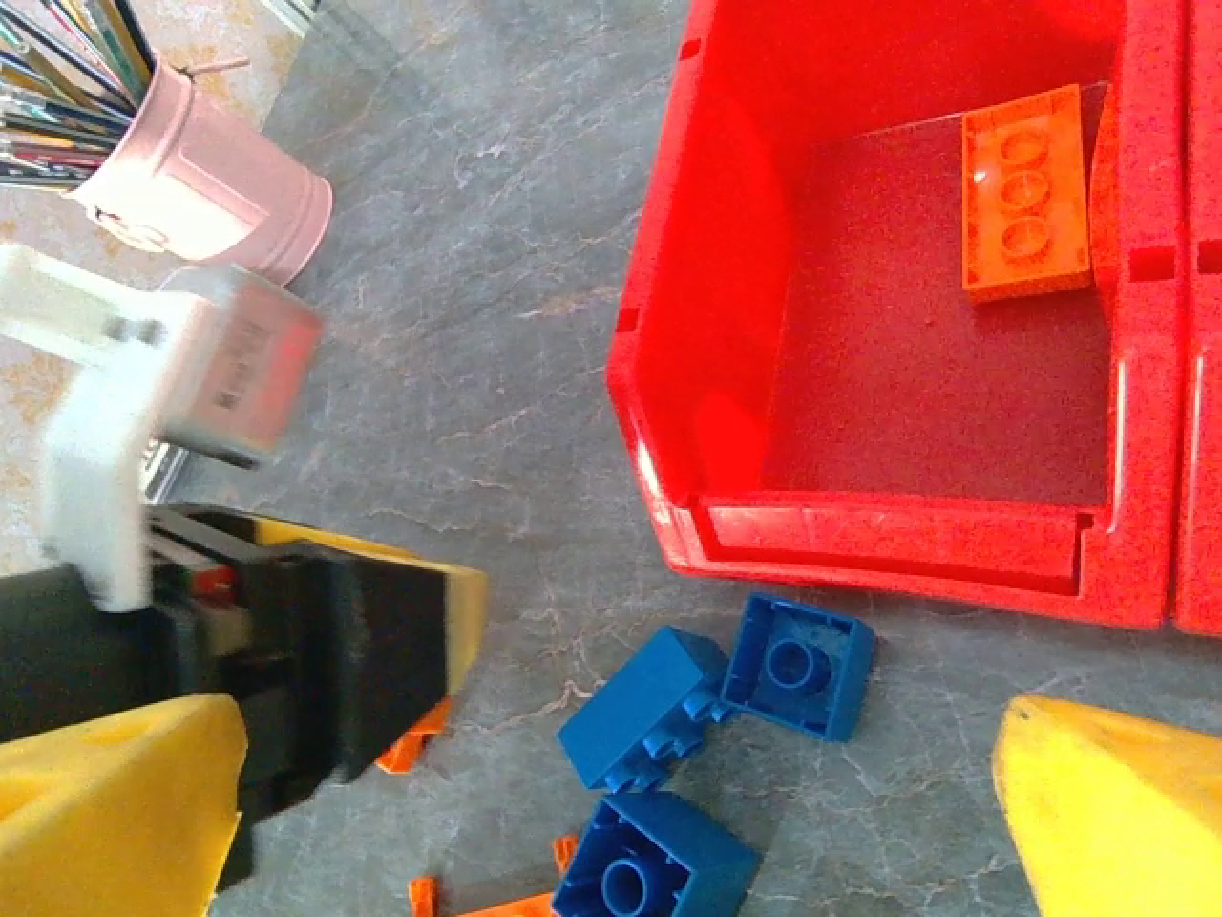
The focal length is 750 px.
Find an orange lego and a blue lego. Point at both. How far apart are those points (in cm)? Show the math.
Orange lego: at (1024, 172), depth ≈ 22.0 cm
Blue lego: at (799, 667), depth ≈ 20.5 cm
Offset across the image ≈ 15.9 cm
Depth offset = 22.0 - 20.5 = 1.5 cm
Straight-line distance = √(offset across the image² + depth offset²) = √(15.9² + 1.5²) = 16.0 cm
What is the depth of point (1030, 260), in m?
0.211
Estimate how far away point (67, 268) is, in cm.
17.0
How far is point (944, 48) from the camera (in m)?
0.225
